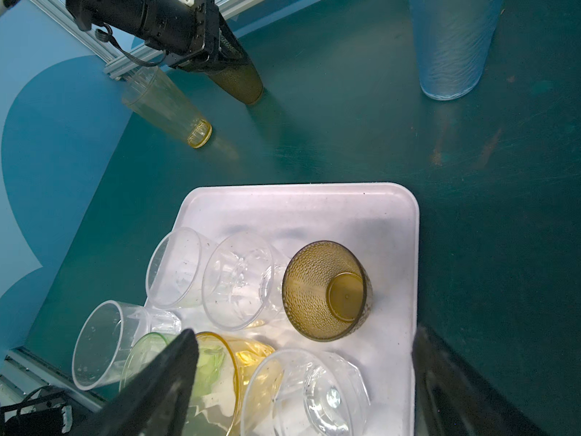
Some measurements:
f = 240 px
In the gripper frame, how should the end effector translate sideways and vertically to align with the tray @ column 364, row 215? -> right by 80 millimeters, then down by 59 millimeters
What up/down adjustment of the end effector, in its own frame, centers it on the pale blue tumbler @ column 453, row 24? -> up by 122 millimeters
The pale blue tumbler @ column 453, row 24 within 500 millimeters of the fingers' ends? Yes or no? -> yes
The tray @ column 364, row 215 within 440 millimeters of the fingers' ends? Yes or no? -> yes
